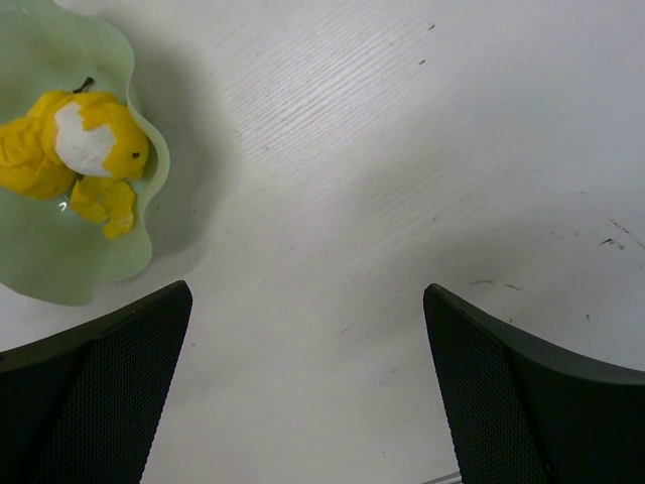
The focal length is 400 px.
Question: need distance pixel (380, 304) to the bowl at (60, 273)
(in inches)
Answer: 10.4

Question: Distance of the bowl at (60, 273) from the lens (inches)?
Answer: 12.8

Question: So is pixel (291, 461) further from the camera than 30 inches, would you say? Reply YES or NO.
Answer: NO

